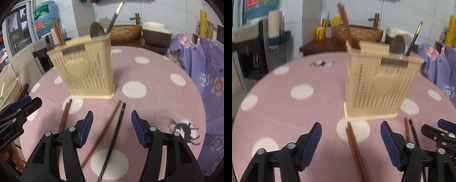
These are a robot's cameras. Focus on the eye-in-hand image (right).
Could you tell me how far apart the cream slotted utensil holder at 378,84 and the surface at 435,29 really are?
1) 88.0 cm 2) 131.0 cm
2

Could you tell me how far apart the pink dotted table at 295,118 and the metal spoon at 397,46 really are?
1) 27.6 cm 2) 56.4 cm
1

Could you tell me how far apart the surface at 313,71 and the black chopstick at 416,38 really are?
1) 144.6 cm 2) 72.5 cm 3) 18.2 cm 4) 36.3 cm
4

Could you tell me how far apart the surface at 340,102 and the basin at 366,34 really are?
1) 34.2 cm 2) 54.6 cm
2

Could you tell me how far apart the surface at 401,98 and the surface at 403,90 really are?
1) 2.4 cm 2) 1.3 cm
1

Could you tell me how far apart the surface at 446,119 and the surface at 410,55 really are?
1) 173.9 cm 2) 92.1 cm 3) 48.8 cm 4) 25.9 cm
4

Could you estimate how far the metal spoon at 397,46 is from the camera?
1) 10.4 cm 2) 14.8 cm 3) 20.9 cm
3

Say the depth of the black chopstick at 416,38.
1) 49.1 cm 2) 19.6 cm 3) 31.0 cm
2

